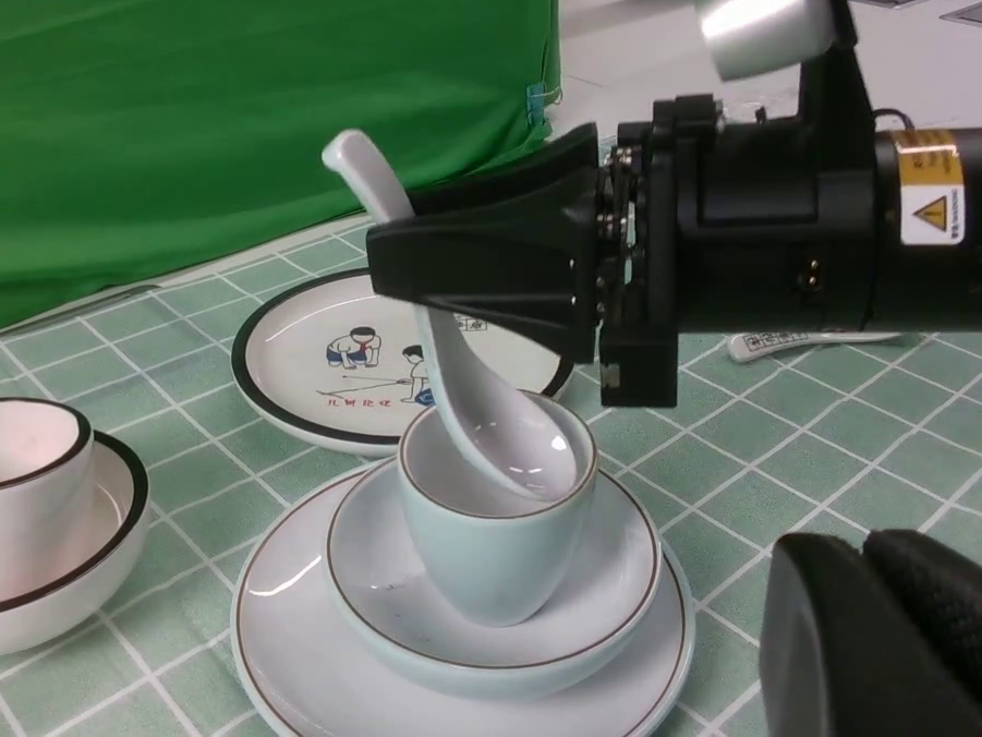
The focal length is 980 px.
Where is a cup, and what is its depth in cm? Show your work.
Position in the image: (494, 536)
Edge pixels: (407, 525), (591, 498)
Span in the image = sqrt((591 - 407)^2 + (525 - 498)^2) = 186 px
Physical span ≈ 6.7 cm
Distance = focal length * physical span / span in the image = 980 * 6.7 / 186 = 35.3 cm
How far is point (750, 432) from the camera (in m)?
0.526
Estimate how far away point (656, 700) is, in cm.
35.4
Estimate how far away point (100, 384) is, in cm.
55.1
